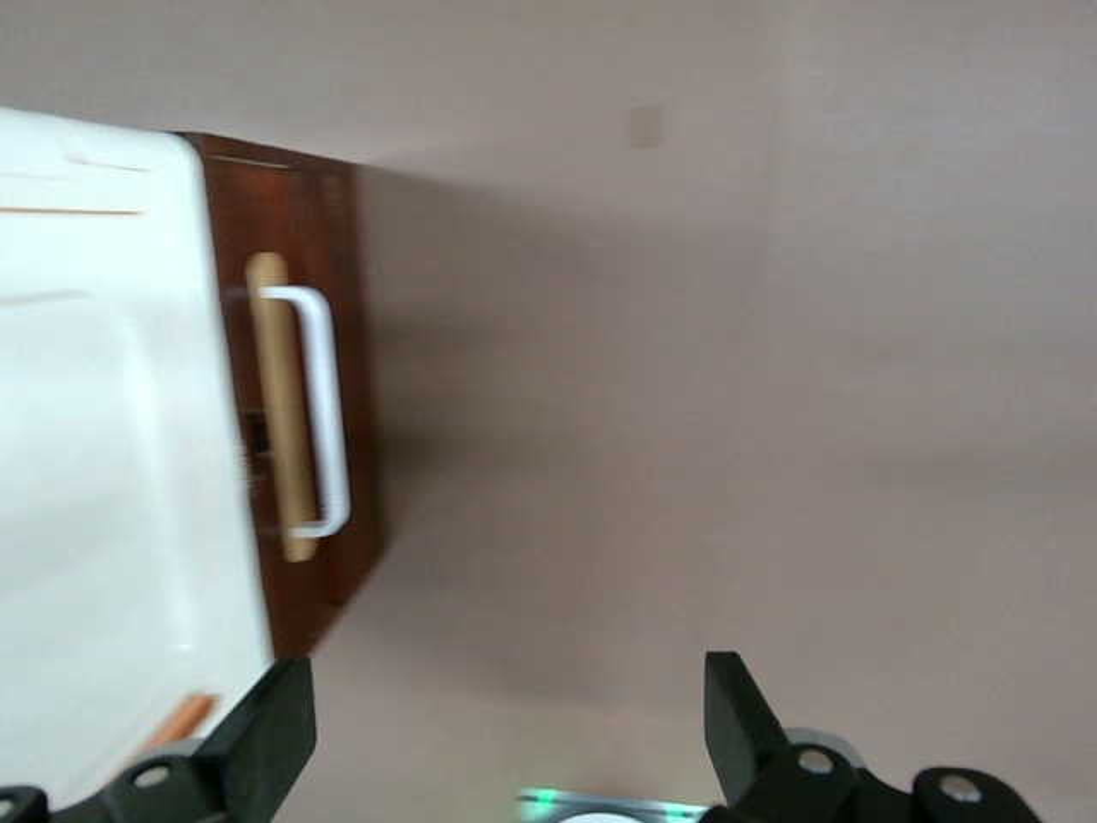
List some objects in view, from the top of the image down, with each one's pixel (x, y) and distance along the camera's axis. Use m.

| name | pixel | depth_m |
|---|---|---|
| brown wooden cabinet | [299, 206] | 0.447 |
| orange wooden stick | [194, 708] | 0.350 |

